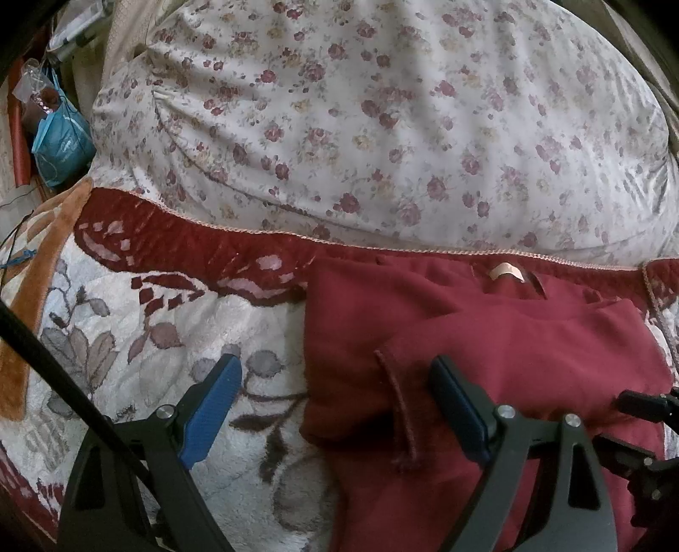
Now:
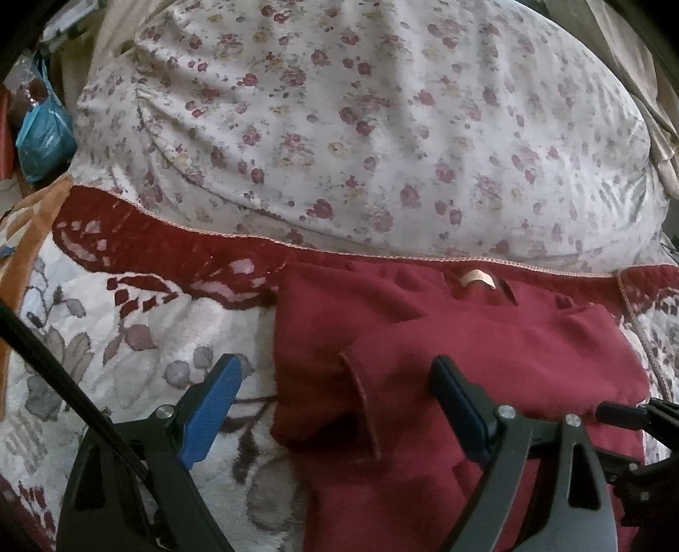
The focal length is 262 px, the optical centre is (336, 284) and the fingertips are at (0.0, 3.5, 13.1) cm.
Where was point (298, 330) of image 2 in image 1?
[329, 326]
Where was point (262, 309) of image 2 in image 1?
[291, 305]
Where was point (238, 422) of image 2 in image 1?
[267, 420]
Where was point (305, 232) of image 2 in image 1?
[333, 227]
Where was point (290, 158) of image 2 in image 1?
[314, 152]
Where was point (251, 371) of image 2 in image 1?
[280, 368]
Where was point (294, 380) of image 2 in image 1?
[325, 377]
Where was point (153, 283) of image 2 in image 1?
[179, 281]
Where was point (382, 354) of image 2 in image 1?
[417, 351]
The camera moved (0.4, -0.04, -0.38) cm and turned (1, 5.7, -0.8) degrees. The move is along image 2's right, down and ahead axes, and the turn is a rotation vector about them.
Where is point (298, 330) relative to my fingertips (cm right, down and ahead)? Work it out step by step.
Match in image 1: (329, 326)
Lens distortion: small
Without the rotation = (329, 326) rotated by (-1, -5.7, 0.8) degrees = (302, 331)
Parallax in x = 302 - 298 = 4 px, too small to triangulate
Depth ≈ 17.4 cm
Right of the camera = (x - centre x) × depth / focal length = (298 - 336) × 17.4 / 262 = -2.5 cm
Down from the camera = (y - centre y) × depth / focal length = (330 - 284) × 17.4 / 262 = 3.1 cm
Offset = (right, down, depth) - fingertips = (-2.5, 3.1, 17.4) - (0.0, 3.5, 13.1) = (-2.5, -0.4, 4.3) cm
Between the fingers? no
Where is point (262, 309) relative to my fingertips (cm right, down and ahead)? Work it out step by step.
Match in image 1: (291, 305)
Lens distortion: small
Without the rotation = (291, 305) rotated by (-1, -5.7, 0.8) degrees = (263, 309)
Parallax in x = 263 - 262 = 1 px, too small to triangulate
Depth ≈ 23.6 cm
Right of the camera = (x - centre x) × depth / focal length = (262 - 336) × 23.6 / 262 = -6.7 cm
Down from the camera = (y - centre y) × depth / focal length = (309 - 284) × 23.6 / 262 = 2.3 cm
Offset = (right, down, depth) - fingertips = (-6.7, 2.3, 23.6) - (0.0, 3.5, 13.1) = (-6.7, -1.2, 10.5) cm
Between the fingers? no
